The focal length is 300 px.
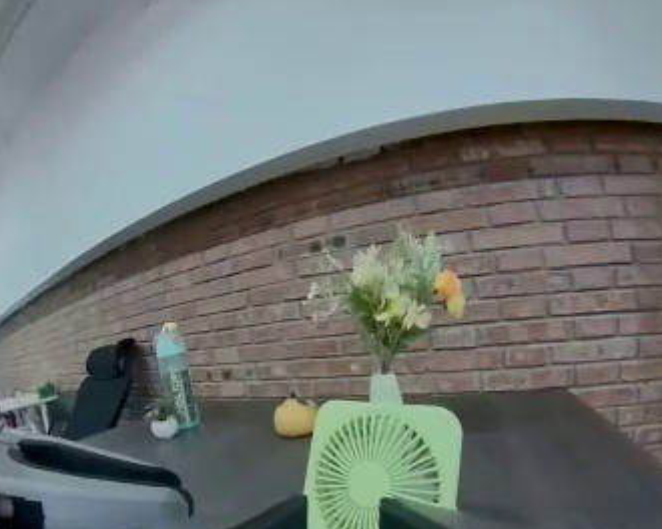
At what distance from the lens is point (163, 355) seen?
68.9 cm

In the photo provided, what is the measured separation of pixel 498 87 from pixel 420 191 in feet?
1.05

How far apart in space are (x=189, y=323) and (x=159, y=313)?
7.26 inches

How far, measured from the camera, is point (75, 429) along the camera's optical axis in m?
0.93

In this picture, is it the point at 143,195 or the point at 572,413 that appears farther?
the point at 143,195

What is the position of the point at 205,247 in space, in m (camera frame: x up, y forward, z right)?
(0.073, 1.069, -0.444)

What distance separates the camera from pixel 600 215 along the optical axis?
63.0 centimetres

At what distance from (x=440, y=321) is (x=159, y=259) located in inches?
42.18

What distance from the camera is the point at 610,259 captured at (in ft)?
1.98

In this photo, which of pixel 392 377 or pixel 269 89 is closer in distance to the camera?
pixel 392 377

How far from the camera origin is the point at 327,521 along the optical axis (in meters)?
0.19

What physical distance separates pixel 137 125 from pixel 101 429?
1169 millimetres

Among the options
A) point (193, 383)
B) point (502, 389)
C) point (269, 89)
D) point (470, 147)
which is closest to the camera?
point (502, 389)

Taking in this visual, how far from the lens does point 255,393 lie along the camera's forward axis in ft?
2.99

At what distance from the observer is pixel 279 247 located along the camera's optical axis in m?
0.95

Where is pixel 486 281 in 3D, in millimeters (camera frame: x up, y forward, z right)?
(-28, 712, 387)

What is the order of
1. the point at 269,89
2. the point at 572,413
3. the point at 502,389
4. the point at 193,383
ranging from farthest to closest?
the point at 193,383 > the point at 269,89 > the point at 502,389 > the point at 572,413

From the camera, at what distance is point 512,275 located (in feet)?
2.27

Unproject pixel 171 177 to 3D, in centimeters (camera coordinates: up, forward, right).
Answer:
(31.3, 99.2, -52.9)

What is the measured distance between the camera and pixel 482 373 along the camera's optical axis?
67.5 centimetres

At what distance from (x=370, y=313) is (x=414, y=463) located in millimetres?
264

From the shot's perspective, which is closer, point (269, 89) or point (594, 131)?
point (594, 131)

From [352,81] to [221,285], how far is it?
2.395 ft
